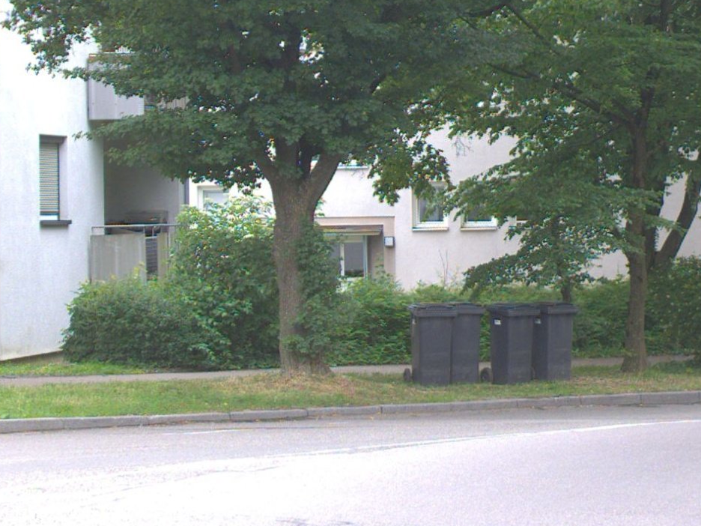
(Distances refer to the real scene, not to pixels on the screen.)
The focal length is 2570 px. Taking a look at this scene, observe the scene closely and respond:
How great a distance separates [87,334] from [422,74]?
12.5 meters

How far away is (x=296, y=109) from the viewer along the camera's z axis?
25993mm

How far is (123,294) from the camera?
37.5 meters

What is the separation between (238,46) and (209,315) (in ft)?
37.5

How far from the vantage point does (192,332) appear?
36.8 meters

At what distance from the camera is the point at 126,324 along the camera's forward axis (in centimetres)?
3715

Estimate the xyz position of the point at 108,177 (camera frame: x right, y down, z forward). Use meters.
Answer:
(-3.90, -1.37, 41.54)

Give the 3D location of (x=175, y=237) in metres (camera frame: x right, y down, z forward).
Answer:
(-2.91, -0.41, 42.78)

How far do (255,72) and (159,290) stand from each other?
35.9 ft

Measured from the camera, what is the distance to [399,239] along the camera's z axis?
58.6 metres

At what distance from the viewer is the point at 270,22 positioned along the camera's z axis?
2534 centimetres

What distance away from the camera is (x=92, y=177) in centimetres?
4079

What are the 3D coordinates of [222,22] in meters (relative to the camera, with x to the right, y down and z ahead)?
(-1.29, -2.41, 25.83)

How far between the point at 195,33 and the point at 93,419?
179 inches

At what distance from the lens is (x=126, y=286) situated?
41.7 m

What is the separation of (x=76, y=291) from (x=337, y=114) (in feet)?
47.7

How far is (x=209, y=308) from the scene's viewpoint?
37.0 metres
